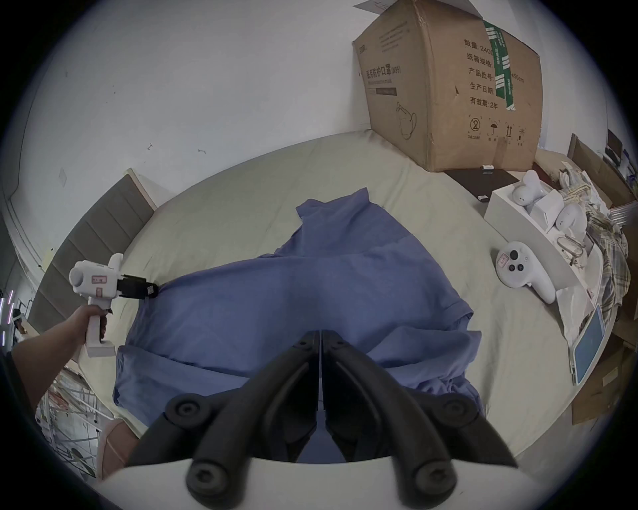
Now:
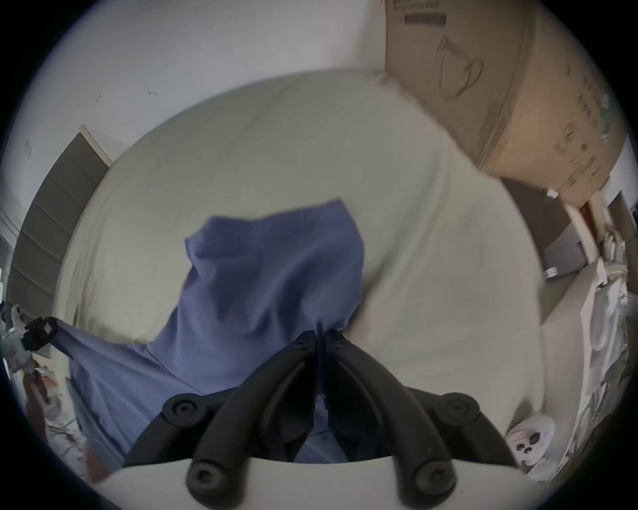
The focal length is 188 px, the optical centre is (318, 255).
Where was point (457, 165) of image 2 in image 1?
[413, 172]
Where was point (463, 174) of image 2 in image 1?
[417, 174]
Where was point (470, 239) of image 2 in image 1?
[421, 195]
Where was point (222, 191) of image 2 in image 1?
[303, 197]
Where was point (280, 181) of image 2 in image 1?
[332, 191]
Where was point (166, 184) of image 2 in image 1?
[256, 201]
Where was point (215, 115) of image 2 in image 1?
[269, 168]
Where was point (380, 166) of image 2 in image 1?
[375, 179]
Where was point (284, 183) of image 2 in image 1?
[335, 191]
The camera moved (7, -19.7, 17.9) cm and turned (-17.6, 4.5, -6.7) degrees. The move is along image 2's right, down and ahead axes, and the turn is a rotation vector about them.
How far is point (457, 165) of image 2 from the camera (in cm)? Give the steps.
In image 1: (413, 172)
Lens distortion: too large to triangulate
Depth ≈ 18.9 cm
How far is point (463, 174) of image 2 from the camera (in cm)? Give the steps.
In image 1: (417, 174)
Lens distortion: too large to triangulate
Depth ≈ 18.2 cm
